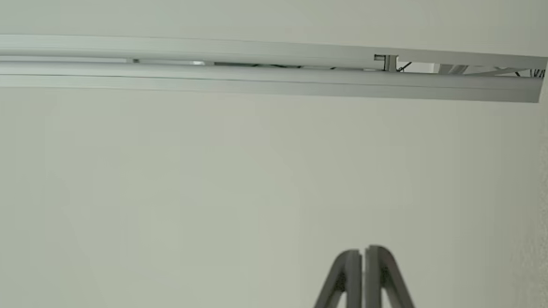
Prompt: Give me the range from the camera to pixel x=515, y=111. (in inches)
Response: 25.7in.

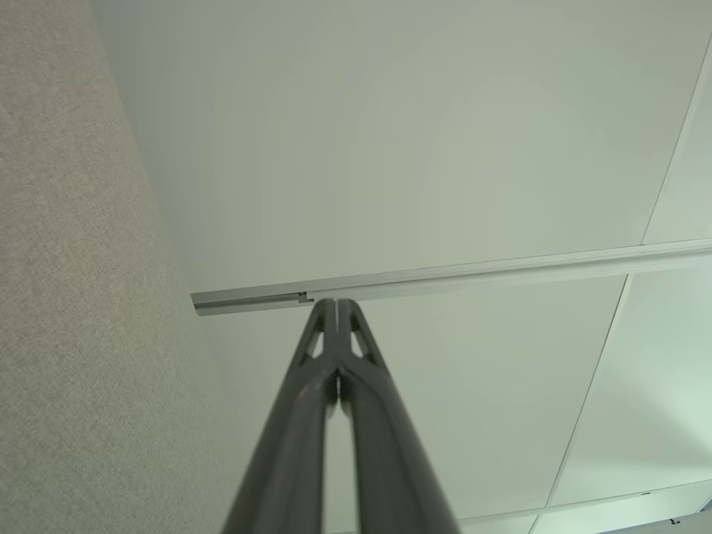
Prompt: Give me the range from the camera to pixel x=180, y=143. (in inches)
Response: 24.3in.

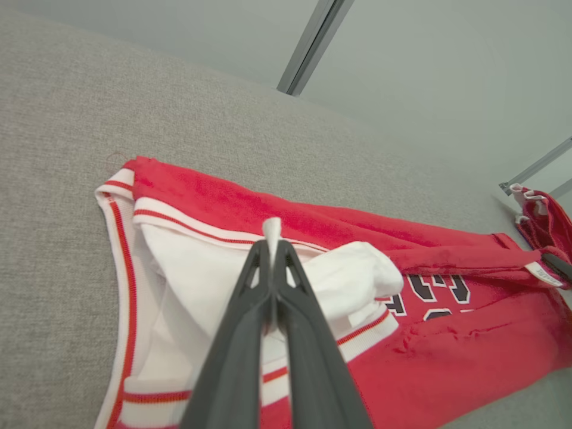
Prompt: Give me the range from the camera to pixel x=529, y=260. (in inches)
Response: 11.5in.

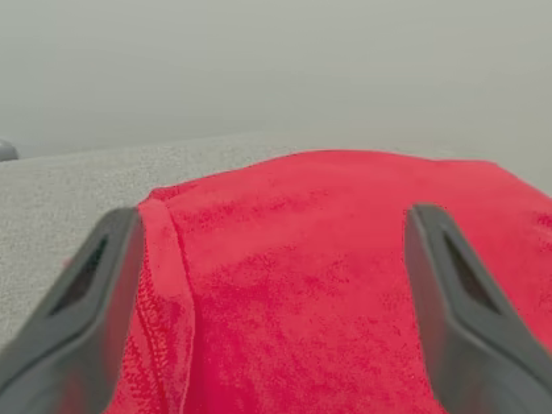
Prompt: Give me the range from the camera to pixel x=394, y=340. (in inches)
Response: 8.0in.

